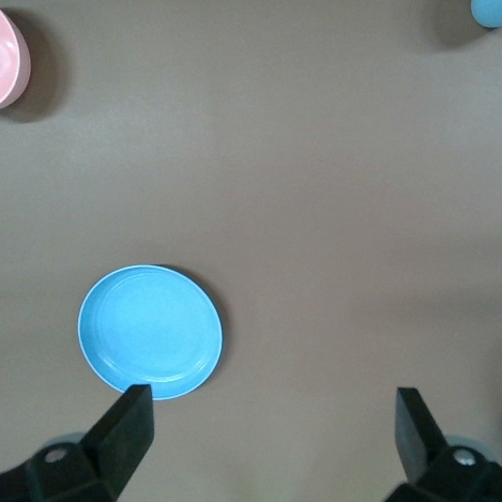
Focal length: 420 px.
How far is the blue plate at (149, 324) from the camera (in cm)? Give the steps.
Real span ~ 20.0 cm
Edges: (79, 314), (221, 347)
Span in pixels = sqrt((221 - 79)**2 + (347 - 314)**2) = 146 px
Distance = focal length * real span / span in pixels = 420 * 20.0 / 146 = 57.5 cm
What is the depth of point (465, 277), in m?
0.573
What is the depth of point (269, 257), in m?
0.568
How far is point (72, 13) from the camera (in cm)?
50.7
